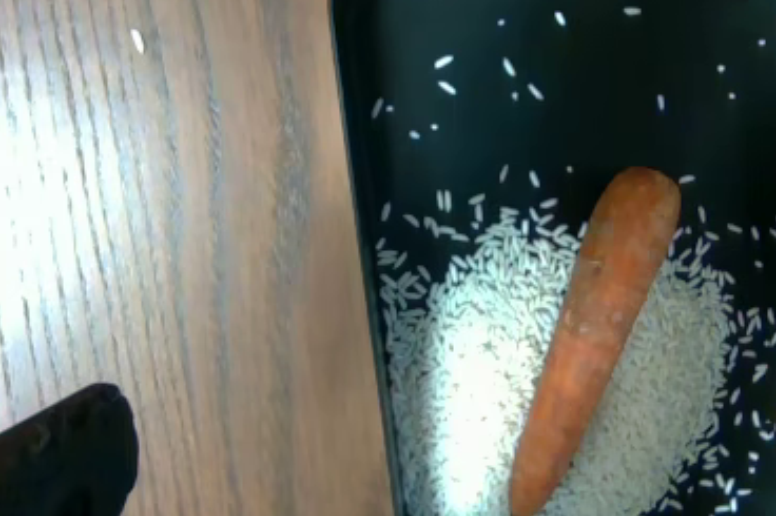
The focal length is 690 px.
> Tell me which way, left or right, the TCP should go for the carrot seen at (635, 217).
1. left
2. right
2
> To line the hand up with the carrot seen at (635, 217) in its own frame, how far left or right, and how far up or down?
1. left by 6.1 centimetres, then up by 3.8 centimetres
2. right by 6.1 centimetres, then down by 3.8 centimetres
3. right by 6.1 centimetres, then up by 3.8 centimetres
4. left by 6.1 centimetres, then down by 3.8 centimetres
2
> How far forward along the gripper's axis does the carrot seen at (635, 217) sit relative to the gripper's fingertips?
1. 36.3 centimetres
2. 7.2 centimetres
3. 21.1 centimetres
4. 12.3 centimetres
4
